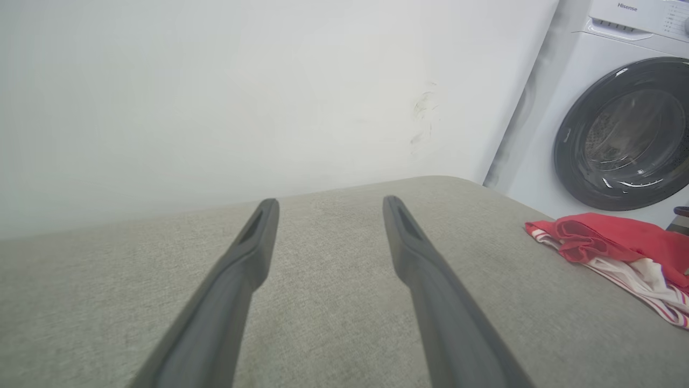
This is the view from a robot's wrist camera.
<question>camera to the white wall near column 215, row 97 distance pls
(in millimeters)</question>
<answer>408mm</answer>
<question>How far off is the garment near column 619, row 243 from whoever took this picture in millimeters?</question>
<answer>285mm</answer>
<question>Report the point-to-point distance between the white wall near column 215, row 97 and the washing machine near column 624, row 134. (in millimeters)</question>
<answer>1221mm</answer>
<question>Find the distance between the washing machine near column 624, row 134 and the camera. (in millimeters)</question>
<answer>838mm</answer>
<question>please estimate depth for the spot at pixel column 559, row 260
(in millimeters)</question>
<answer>309mm</answer>
